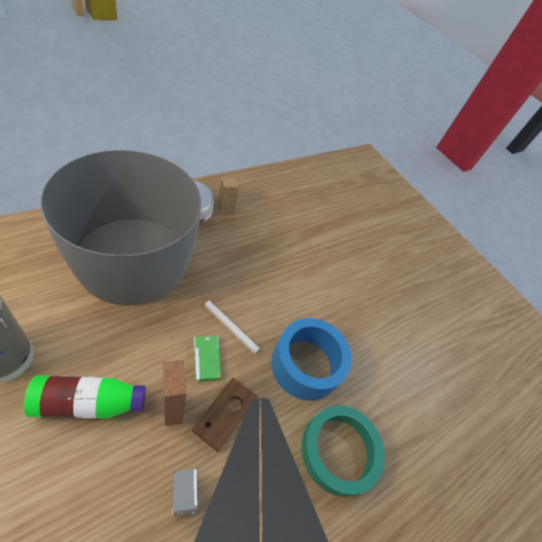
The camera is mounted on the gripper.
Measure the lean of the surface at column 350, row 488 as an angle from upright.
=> roughly 89°
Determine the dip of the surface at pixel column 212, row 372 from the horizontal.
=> roughly 0°
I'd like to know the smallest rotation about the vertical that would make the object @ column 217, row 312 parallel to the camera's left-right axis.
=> roughly 42°
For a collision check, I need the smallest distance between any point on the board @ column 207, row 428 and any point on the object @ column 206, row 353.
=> roughly 12 millimeters
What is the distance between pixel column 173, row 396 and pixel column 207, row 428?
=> roughly 108 millimeters
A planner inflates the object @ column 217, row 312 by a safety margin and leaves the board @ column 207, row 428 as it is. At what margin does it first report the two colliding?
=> roughly 50 millimeters
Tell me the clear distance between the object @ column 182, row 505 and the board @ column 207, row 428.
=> roughly 36 millimeters
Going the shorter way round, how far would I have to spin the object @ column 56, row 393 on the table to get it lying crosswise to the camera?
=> roughly 3°
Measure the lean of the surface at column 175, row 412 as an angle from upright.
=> roughly 0°
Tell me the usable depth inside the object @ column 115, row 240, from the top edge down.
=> roughly 128 millimeters
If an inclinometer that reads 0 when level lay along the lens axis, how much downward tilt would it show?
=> roughly 51°
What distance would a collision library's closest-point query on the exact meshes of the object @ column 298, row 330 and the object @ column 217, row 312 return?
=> roughly 21 millimeters
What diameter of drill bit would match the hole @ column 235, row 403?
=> roughly 20 millimeters
